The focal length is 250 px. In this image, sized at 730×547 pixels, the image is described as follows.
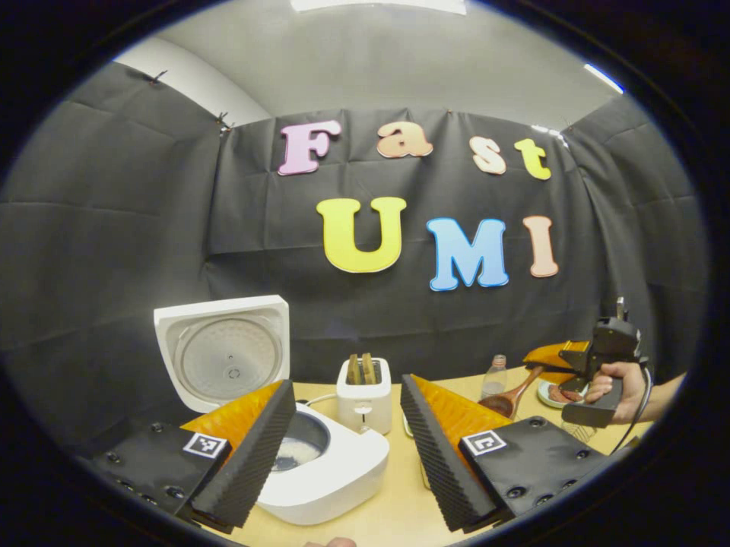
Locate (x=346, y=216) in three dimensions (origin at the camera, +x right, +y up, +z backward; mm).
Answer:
(-71, 258, -932)

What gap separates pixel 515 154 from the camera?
3.107ft

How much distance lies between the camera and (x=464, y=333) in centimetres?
93.2

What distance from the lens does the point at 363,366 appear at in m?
0.63

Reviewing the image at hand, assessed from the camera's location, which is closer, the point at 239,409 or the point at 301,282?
the point at 239,409

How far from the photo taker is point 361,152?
0.95 m

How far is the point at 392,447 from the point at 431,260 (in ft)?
2.49

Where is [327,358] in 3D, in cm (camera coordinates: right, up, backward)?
(-15.1, -39.9, -93.7)

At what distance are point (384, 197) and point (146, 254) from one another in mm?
961

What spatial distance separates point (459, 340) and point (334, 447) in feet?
2.53

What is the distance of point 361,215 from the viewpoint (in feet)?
3.12

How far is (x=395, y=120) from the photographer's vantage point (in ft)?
3.12

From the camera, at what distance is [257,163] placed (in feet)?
3.05

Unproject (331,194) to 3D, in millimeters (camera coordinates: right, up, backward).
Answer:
(-132, 368, -942)

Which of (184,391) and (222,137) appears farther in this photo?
(222,137)

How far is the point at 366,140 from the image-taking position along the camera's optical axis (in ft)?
3.11

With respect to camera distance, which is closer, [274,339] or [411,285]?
[274,339]

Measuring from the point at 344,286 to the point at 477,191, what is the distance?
2.466ft

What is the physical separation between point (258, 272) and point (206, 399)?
666 millimetres

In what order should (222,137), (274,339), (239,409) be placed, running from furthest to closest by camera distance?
(222,137)
(274,339)
(239,409)

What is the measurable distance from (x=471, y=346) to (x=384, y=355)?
384 millimetres

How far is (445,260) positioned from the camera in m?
0.93

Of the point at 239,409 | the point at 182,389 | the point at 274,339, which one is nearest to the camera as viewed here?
the point at 239,409
